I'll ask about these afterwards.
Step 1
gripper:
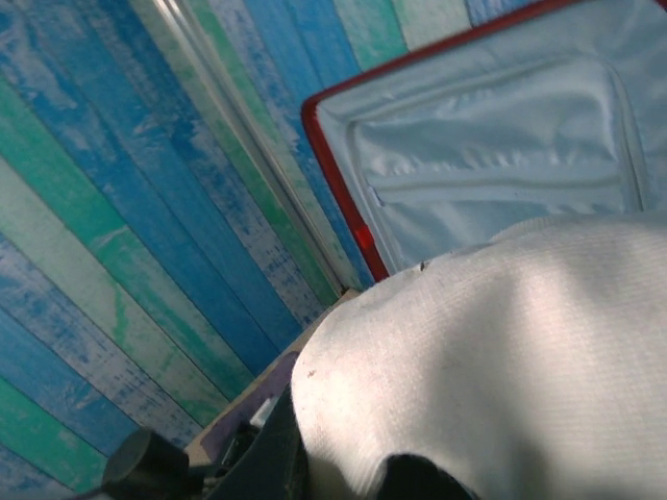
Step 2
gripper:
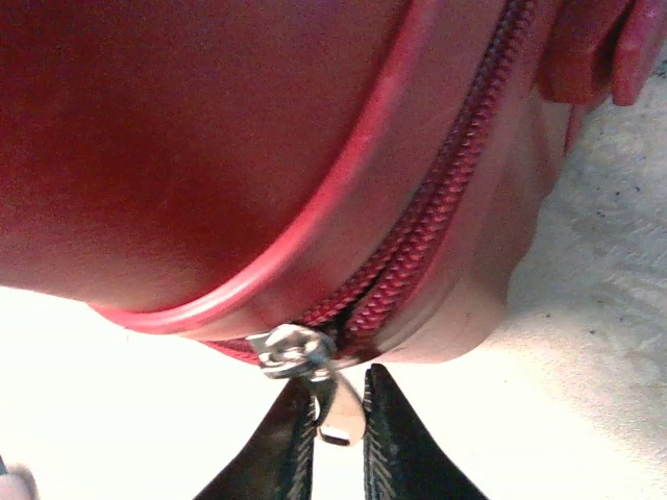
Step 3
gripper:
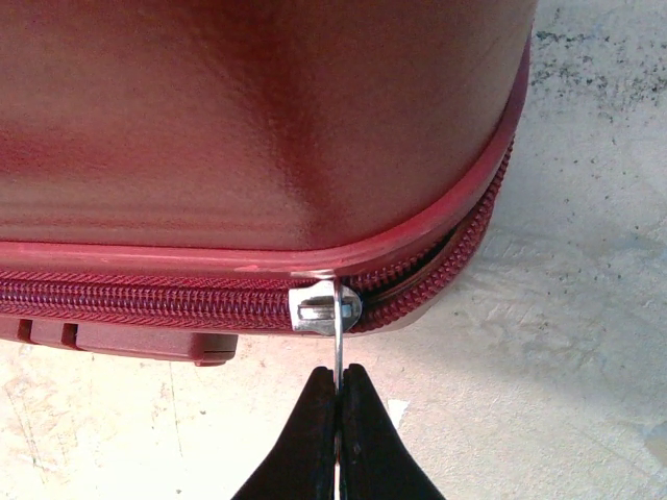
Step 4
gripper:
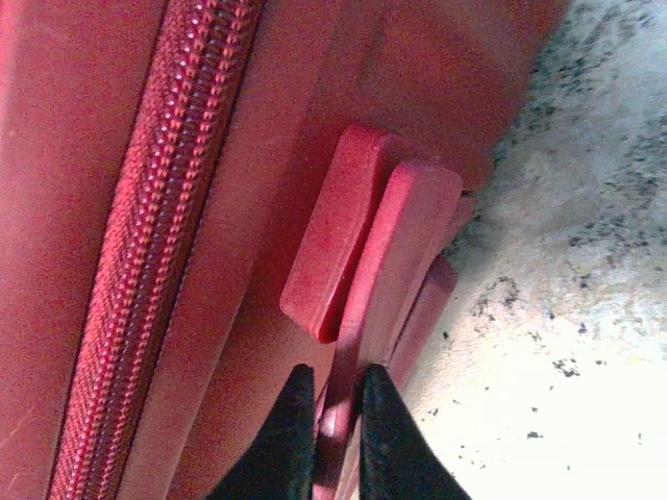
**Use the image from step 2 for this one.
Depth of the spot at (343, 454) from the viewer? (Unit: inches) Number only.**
7.4

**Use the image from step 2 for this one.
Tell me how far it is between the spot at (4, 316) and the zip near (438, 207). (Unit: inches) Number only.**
18.8

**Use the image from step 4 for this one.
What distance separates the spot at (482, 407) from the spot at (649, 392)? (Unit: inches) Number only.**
2.1

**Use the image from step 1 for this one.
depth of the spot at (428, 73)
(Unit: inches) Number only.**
14.2

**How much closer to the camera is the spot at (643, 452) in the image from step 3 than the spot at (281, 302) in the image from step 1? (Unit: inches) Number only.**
33.1

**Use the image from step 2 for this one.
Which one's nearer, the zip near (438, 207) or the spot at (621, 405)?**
zip near (438, 207)

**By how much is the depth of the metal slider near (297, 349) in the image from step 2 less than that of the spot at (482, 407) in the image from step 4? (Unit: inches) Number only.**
3.0

